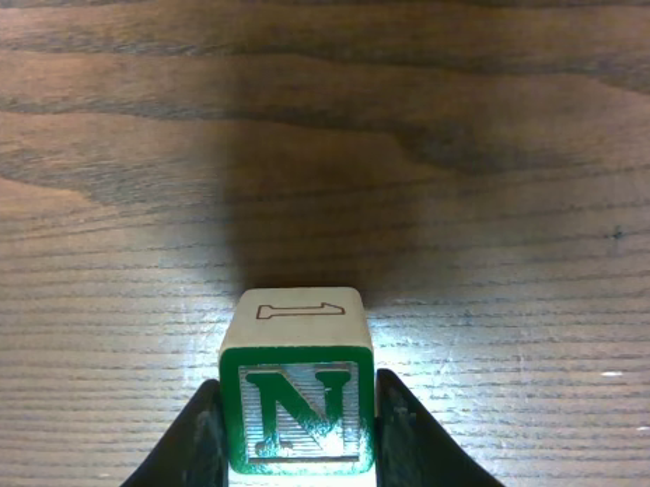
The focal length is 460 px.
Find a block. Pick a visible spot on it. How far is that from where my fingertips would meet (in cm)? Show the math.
Where the fingertips would meet: pixel (287, 416), depth ≈ 9.5 cm
Block: pixel (297, 350), depth ≈ 9.0 cm
Ahead = object depth - fingertip depth = 9.0 - 9.5 = -0.5 cm
Right of the fingertips ≈ 0.2 cm
Down from the fingertips ≈ -1.5 cm
Distance = sqrt(ahead^2 + right^2 + down^2) = sqrt((-0.5)^2 + 0.2^2 + (-1.5)^2) = 1.6 cm
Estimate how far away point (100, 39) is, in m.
0.108
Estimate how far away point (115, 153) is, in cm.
11.5
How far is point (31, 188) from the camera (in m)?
0.120
